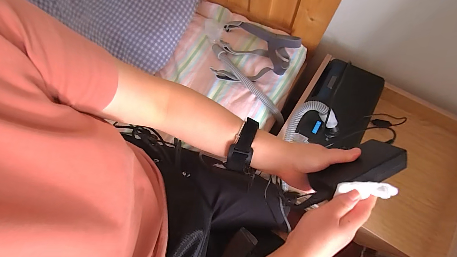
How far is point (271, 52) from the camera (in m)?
0.640
